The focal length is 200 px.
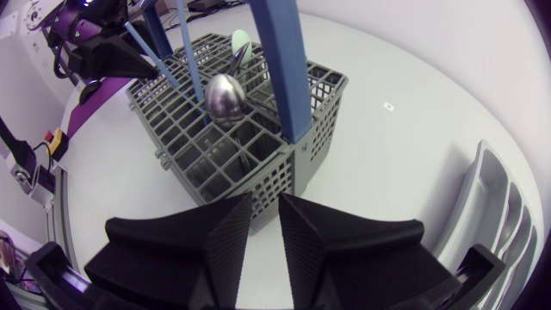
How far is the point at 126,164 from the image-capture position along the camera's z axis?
283 millimetres

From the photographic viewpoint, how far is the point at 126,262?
0.033 metres

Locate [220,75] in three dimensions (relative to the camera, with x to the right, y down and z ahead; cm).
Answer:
(-3.2, -4.7, 12.4)

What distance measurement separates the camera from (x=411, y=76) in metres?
0.319

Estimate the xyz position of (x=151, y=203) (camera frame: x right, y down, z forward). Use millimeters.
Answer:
(-166, 84, 235)

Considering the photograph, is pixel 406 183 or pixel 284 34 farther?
pixel 406 183

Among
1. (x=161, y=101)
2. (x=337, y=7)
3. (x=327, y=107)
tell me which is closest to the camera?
(x=327, y=107)

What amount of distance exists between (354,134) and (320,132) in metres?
0.126

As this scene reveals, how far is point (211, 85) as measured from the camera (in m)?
0.123

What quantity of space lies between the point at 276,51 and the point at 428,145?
28.7 cm

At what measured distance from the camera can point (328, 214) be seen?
6.2cm

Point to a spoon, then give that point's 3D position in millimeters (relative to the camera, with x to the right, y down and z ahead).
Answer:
[226,93], at (-27, -34, 123)

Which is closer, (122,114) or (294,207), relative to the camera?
(294,207)

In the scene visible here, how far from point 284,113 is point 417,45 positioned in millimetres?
514

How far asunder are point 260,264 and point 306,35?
50.2 centimetres

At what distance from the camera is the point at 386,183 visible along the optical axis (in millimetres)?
209

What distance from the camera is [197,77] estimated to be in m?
0.141

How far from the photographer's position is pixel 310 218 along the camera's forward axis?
6.0cm
